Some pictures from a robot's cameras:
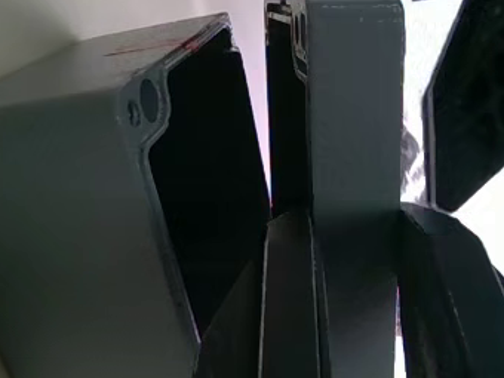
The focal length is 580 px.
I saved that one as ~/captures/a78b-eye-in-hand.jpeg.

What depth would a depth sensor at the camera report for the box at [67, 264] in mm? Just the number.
95
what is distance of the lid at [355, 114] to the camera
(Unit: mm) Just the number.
90
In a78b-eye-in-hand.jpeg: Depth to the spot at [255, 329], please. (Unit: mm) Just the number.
69
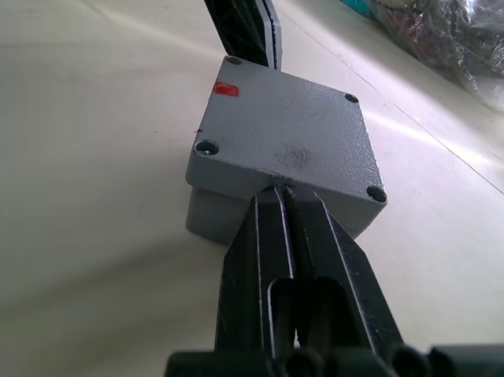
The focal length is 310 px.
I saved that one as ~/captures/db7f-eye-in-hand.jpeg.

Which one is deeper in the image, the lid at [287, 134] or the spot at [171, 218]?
spot at [171, 218]
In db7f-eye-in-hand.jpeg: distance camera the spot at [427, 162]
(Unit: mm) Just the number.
251
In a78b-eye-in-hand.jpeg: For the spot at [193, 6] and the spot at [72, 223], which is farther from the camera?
spot at [193, 6]
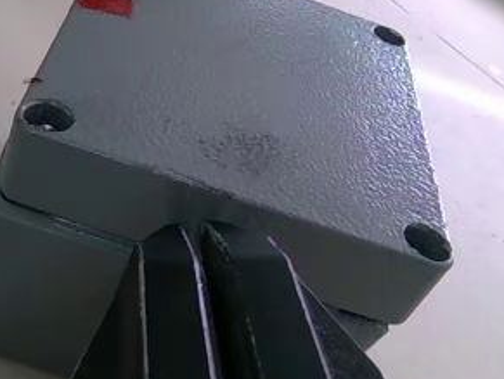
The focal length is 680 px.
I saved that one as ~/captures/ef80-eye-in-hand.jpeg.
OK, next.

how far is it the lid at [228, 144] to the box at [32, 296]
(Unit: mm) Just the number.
41
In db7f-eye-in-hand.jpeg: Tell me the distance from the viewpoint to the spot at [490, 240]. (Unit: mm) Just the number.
204
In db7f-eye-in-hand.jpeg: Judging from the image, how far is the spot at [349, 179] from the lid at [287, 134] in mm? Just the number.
28
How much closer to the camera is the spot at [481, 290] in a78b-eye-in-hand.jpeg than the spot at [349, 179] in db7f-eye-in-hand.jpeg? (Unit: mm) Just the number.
37
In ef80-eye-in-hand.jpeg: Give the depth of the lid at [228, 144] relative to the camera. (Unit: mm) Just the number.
108
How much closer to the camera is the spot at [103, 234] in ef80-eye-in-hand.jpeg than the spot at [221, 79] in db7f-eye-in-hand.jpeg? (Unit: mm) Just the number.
32
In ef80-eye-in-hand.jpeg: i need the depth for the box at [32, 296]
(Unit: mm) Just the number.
110
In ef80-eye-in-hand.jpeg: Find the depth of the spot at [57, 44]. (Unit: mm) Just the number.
110
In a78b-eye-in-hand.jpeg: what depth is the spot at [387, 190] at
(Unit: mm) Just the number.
94
